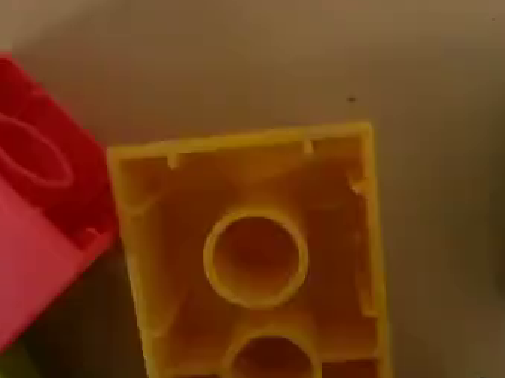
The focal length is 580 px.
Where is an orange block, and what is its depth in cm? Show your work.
Pixel: (253, 228)
Edge pixels: (147, 367), (388, 342)
Size in pixels = sqrt((388 - 147)^2 + (367 - 342)^2) = 242 px
Physical size: about 3.2 cm
Depth = focal length * physical size / size in pixels = 580 * 3.2 / 242 = 7.7 cm
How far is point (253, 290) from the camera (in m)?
0.08
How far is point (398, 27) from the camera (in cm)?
8.9
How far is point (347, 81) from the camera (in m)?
0.09
